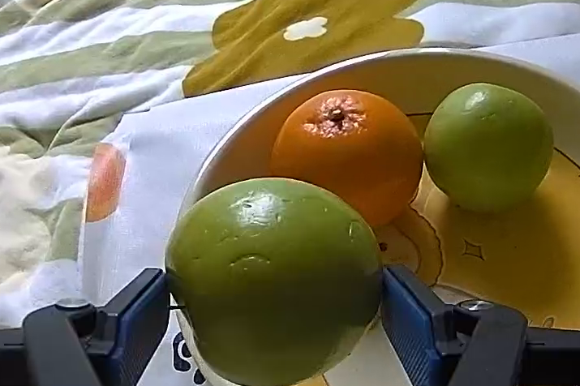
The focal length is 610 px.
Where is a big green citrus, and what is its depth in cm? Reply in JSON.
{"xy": [272, 280], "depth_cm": 12.5}
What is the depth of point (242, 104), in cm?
34.2
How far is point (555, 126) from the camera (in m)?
0.256
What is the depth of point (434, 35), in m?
0.608
